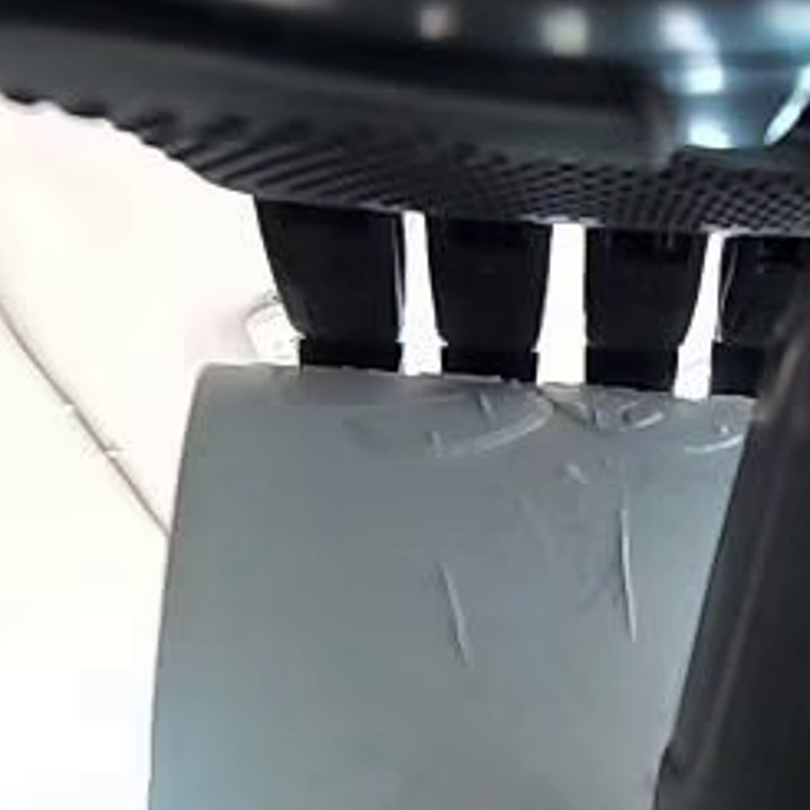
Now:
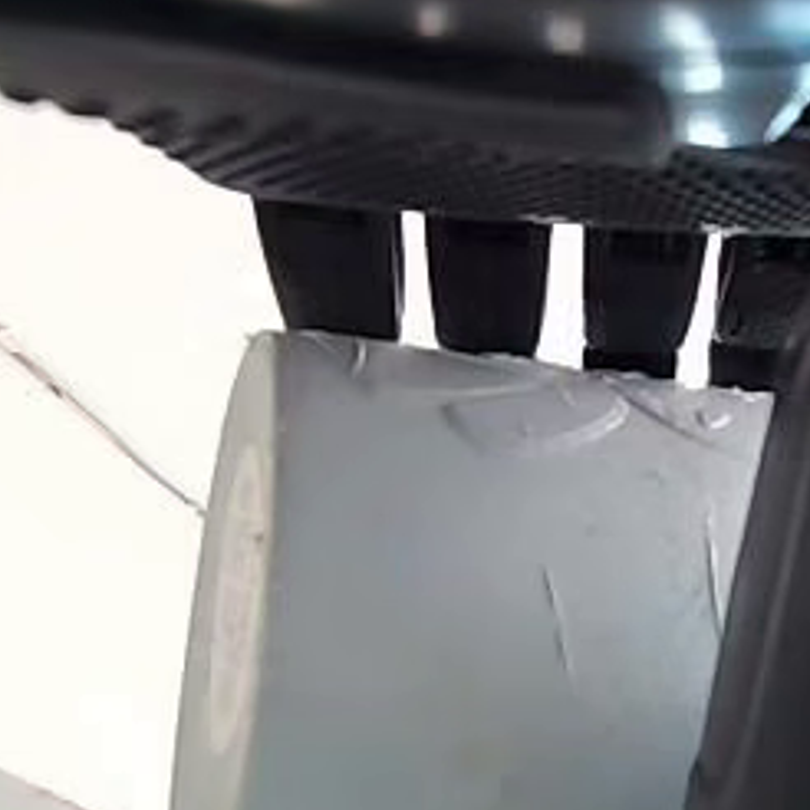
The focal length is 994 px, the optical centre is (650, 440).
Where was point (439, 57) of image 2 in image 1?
on the gripper
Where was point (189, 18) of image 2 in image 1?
on the gripper
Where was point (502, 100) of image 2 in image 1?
on the gripper
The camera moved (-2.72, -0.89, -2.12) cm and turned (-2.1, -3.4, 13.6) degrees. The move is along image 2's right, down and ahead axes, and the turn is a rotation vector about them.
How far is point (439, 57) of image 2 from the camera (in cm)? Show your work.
Match in image 1: it moves with the camera, so can't triangulate
Depth by eye ~ 5.2 cm
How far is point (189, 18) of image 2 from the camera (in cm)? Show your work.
Match in image 1: it moves with the camera, so can't triangulate
Depth by eye ~ 5.0 cm
